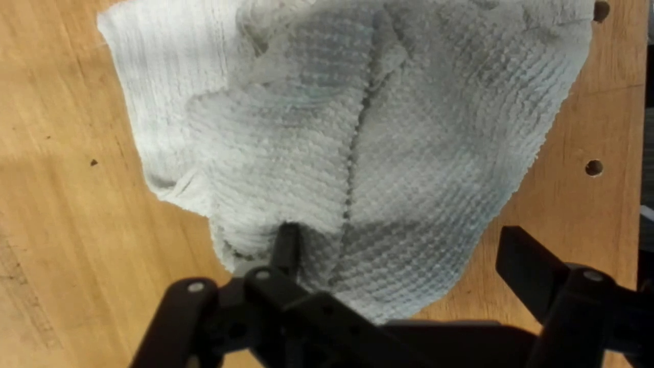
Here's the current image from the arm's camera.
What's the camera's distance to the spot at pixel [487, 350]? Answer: 9 centimeters, roughly.
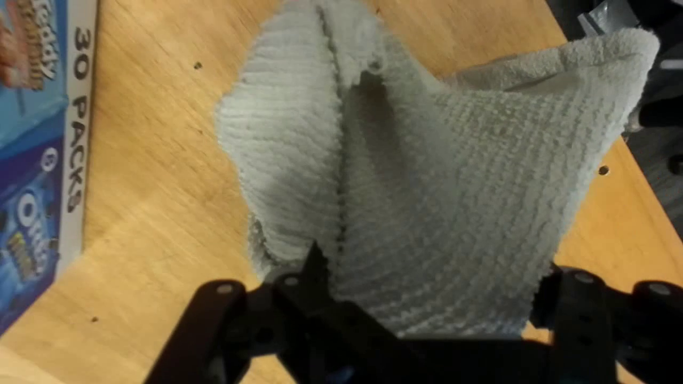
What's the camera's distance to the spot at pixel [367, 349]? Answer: 8 centimeters, roughly.
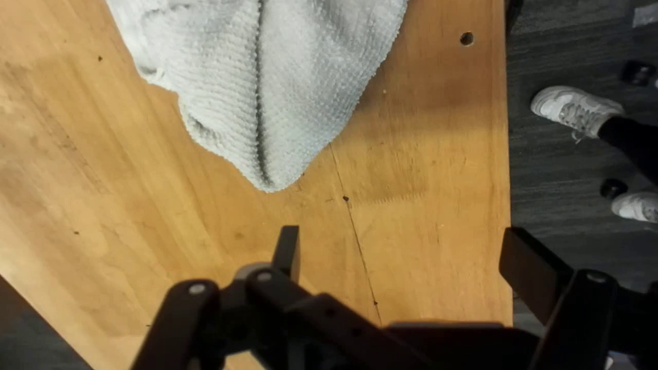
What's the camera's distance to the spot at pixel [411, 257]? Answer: 37 centimeters, roughly.
